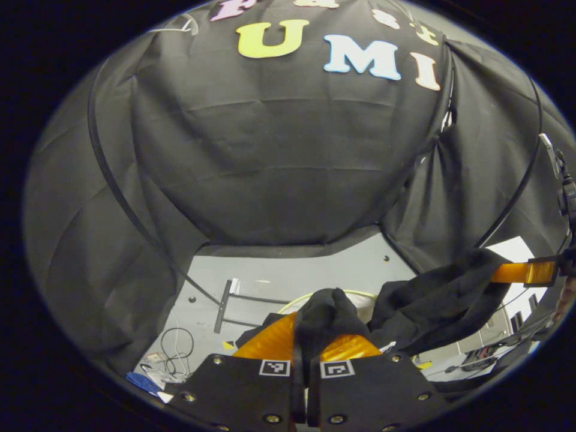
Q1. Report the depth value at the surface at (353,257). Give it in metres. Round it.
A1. The surface at (353,257) sits about 1.12 m away.

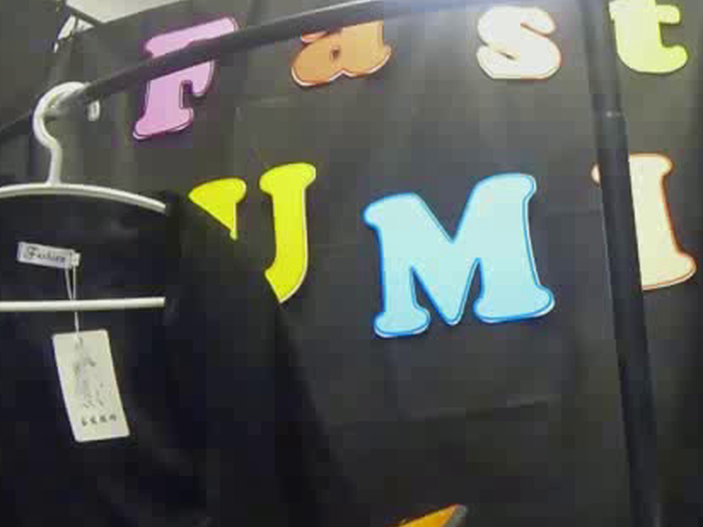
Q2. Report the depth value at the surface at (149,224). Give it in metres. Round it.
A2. The surface at (149,224) sits about 0.46 m away.

